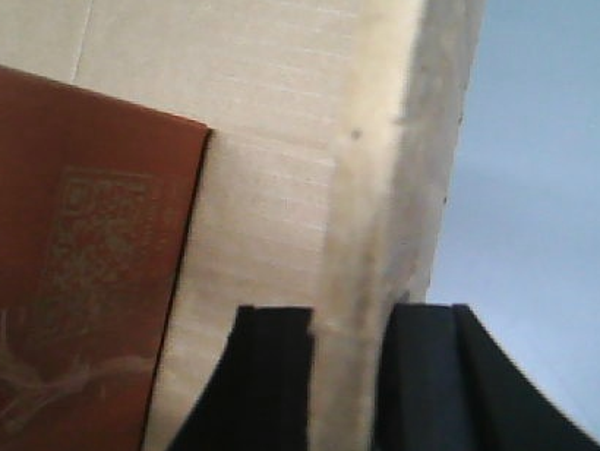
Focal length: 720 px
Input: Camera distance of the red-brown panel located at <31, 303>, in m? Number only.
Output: 0.199
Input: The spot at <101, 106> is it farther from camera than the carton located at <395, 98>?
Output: Yes
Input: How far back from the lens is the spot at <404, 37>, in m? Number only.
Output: 0.081
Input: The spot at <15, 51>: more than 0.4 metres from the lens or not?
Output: No
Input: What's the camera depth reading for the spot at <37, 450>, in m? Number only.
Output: 0.221
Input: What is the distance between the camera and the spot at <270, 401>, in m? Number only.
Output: 0.093
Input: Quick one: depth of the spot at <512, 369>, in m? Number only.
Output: 0.096
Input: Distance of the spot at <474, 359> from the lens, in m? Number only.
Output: 0.096
